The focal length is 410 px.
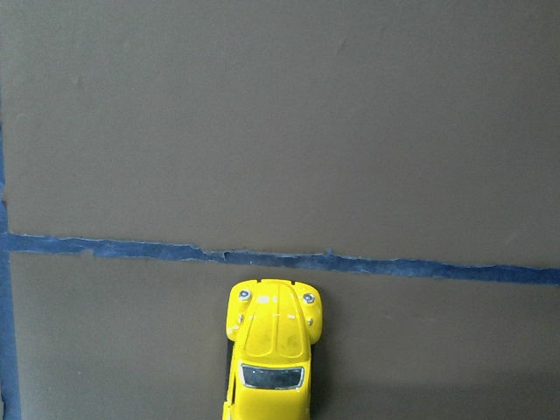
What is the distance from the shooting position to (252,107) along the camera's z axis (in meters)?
0.20

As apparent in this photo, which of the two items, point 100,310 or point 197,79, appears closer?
point 197,79

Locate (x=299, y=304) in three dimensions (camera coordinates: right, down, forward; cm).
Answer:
(0.9, 4.5, 19.9)

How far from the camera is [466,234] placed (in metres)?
0.21

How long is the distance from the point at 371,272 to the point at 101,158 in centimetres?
15.0

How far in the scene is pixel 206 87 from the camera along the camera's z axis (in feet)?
0.64

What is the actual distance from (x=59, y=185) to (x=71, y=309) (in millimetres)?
66

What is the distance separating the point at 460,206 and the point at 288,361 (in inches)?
4.66

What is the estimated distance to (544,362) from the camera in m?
0.23

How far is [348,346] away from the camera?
0.23 meters

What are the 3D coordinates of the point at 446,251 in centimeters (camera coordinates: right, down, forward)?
(8.9, 2.1, 21.7)

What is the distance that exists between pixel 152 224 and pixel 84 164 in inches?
1.72

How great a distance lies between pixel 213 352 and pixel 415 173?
0.470 feet

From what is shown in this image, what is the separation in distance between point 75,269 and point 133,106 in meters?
0.09

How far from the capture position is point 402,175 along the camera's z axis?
0.683ft

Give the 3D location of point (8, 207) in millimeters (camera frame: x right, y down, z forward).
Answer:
(-136, -2, 203)

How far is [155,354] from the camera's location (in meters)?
0.22

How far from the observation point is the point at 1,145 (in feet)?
0.65

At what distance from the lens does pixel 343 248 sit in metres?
0.21

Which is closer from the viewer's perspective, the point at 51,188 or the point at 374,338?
the point at 51,188
